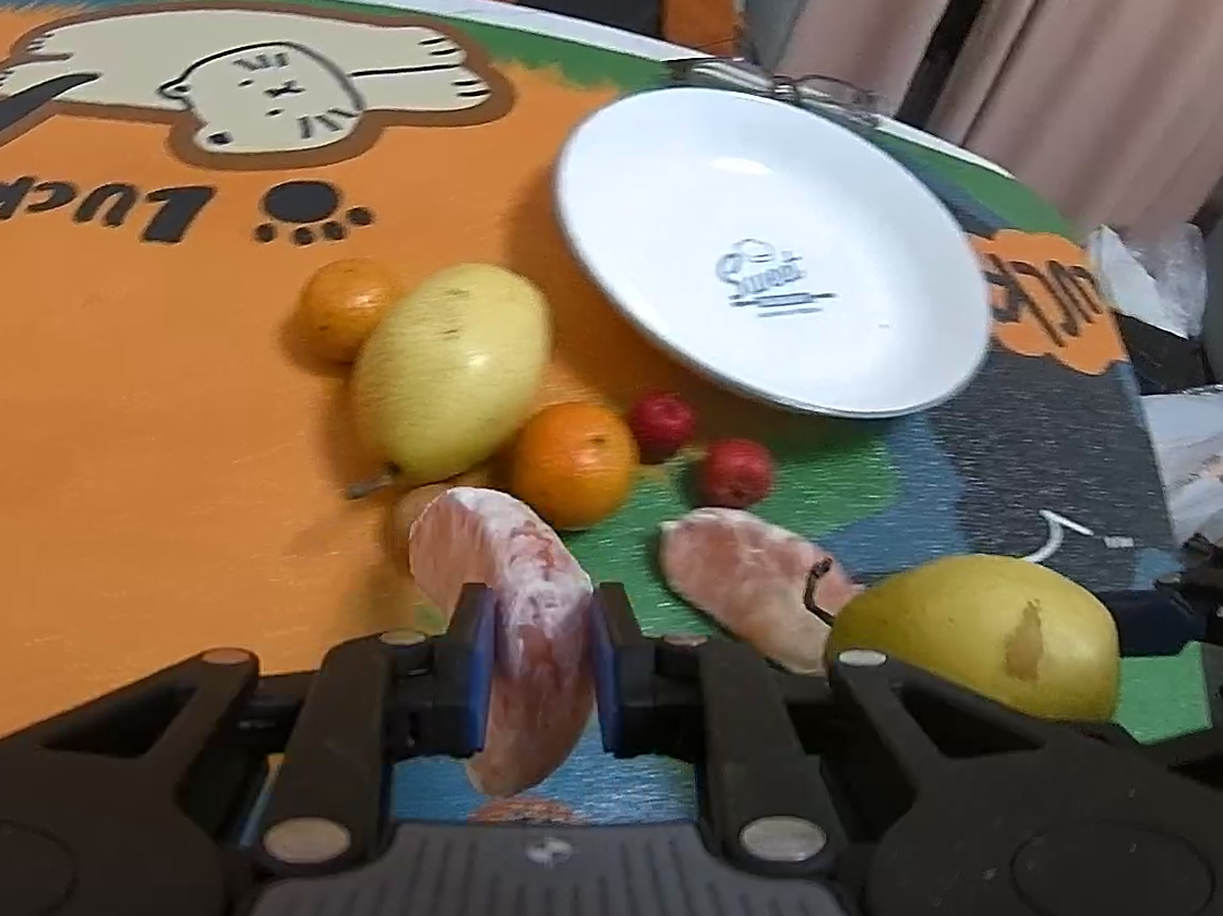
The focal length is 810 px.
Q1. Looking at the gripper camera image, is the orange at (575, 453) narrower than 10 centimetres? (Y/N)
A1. Y.

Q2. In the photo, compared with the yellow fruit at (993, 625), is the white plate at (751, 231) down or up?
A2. up

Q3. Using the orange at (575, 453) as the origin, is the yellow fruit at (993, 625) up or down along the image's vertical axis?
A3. down

